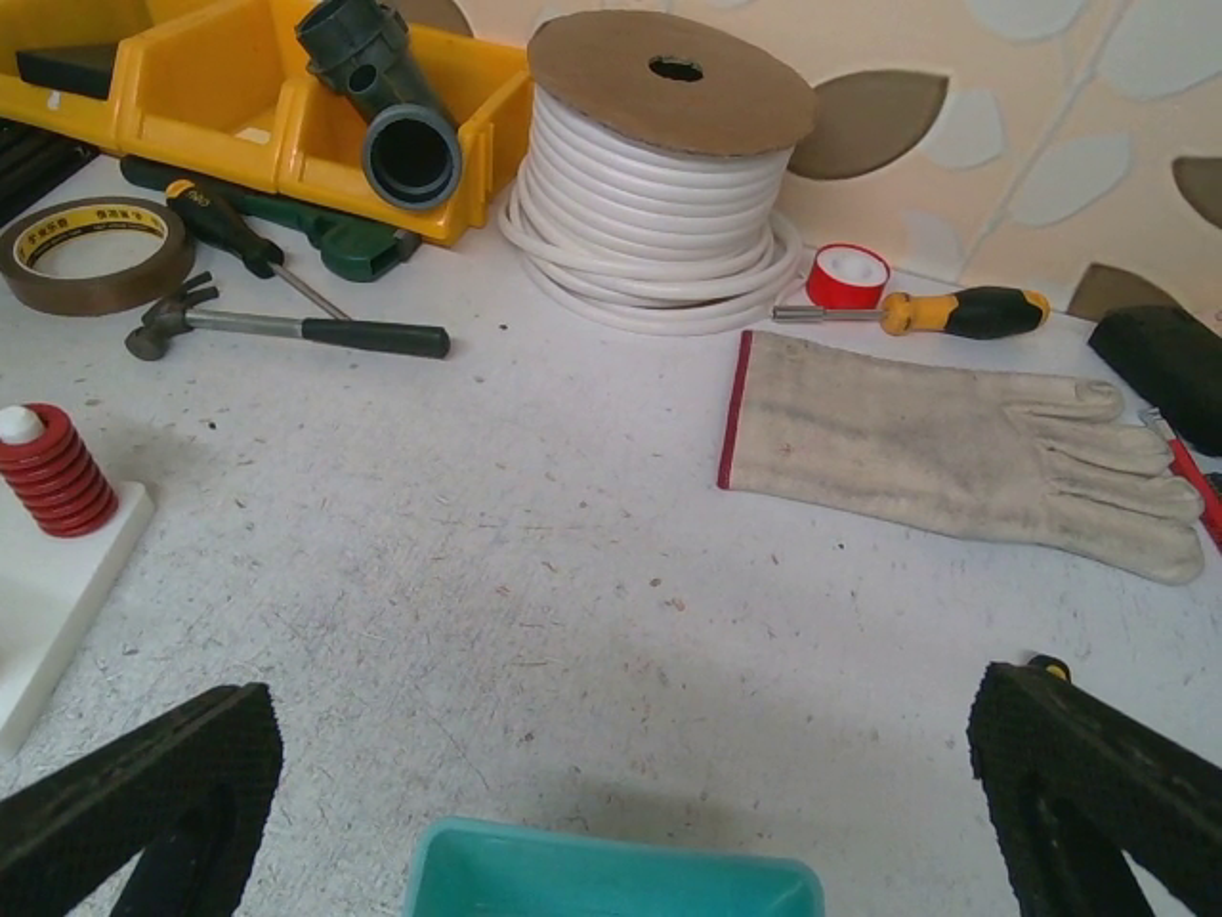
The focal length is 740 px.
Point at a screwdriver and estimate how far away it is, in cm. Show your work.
Pixel: (982, 314)
Edge pixels: (774, 313), (1049, 313)
Apparent size = 1049 − 774 = 275 px
True size ≈ 18.1 cm
Distance = focal length × true size ÷ apparent size = 740 × 18.1 ÷ 275 = 48.7 cm
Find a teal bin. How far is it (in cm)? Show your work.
Pixel: (478, 868)
Edge pixels: (413, 867), (808, 867)
Apparent size = 808 − 413 = 395 px
True size ≈ 10.3 cm
Distance = focal length × true size ÷ apparent size = 740 × 10.3 ÷ 395 = 19.3 cm
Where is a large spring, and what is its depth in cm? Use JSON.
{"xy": [48, 467], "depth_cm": 28.0}
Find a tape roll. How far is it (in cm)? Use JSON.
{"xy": [44, 230], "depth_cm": 44.1}
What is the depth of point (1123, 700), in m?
0.320
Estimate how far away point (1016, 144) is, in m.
0.488
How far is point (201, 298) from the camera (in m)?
0.430
